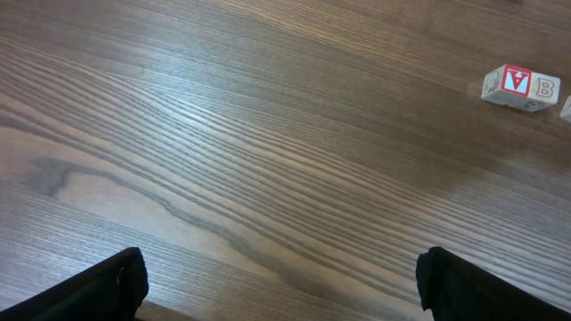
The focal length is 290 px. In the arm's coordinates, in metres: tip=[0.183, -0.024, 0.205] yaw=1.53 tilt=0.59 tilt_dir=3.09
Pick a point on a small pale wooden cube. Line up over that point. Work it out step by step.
Small pale wooden cube: pixel (542, 98)
Where the gripper would land: (283, 219)
Gap right in the picture: about 0.269 m
Gap up in the picture: about 0.128 m
Picture right, in the arm's axes = (cos(yaw), sin(yaw)) = (cos(1.53), sin(1.53)) = (0.041, 0.999)
Picture up, in the arm's axes = (-sin(yaw), cos(yaw)) = (-0.999, 0.041)
Move = gap right * picture right + gap up * picture up = 0.269 * (0.041, 0.999) + 0.128 * (-0.999, 0.041) = (-0.117, 0.274) m
Goal = tip + move = (0.183, -0.024) + (-0.117, 0.274) = (0.066, 0.250) m
Length of the move = sqrt((-0.117)^2 + 0.274^2) = 0.298 m
Already lined up (within 0.02 m)? 0.298 >= 0.02, so no
